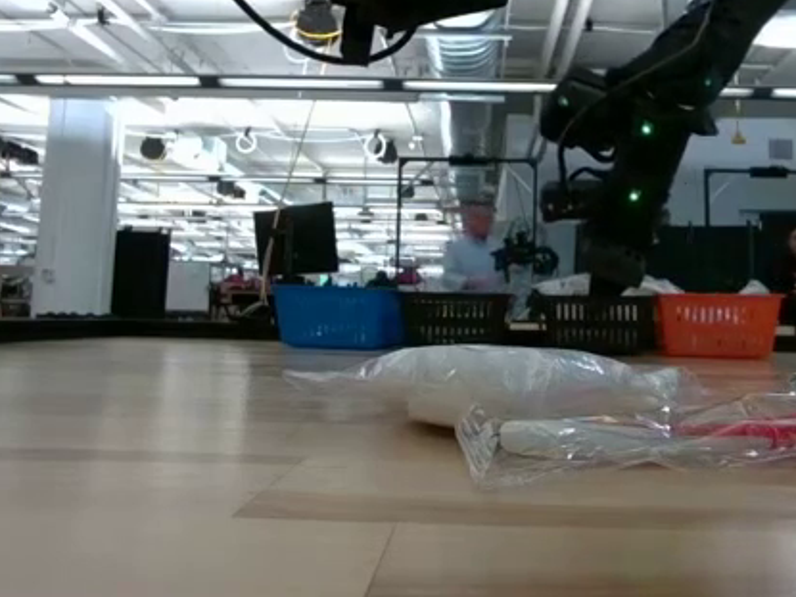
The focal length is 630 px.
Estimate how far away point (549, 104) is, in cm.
58.7
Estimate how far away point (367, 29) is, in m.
0.440
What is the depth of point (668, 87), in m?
0.532
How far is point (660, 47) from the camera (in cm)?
52.7
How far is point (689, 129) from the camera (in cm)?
52.3
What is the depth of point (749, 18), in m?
0.512
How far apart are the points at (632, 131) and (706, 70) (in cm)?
7.6
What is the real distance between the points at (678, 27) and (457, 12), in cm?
23.4
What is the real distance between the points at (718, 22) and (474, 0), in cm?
24.1
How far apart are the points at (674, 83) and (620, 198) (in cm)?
10.7
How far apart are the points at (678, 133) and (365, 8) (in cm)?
28.6
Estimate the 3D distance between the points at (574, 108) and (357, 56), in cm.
22.7
